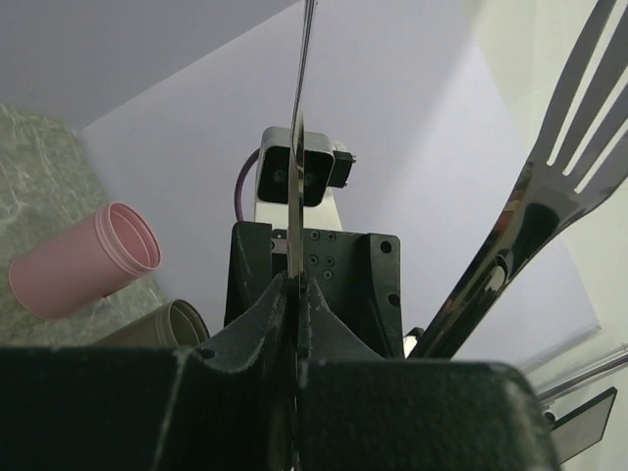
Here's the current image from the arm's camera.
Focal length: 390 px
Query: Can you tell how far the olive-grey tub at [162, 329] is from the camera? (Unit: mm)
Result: around 493 millimetres
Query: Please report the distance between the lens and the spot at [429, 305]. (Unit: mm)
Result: around 909 millimetres
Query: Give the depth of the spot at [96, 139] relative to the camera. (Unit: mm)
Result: around 866 millimetres
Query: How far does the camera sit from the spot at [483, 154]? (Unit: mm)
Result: around 876 millimetres
